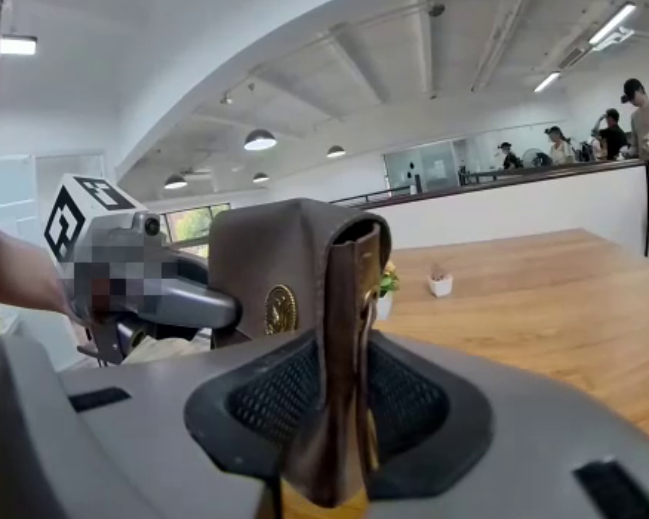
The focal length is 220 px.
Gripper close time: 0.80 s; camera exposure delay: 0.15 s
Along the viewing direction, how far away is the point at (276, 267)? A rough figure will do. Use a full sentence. The estimated depth of the point at (276, 267) from the camera is 0.14 m.
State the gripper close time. The gripper close time is 0.80 s.
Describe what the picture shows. A gripper's jaws are around a brown leather-like bag beside a wooden table, with another gripper-like device at left and people in the background of a bright white room.
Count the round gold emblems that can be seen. There is one round gold emblem.
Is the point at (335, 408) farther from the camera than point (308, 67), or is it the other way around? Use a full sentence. Ranking the point at (335, 408) and point (308, 67) by depth, the farther comes out as point (308, 67).
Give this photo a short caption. Gripper holding a brown bag
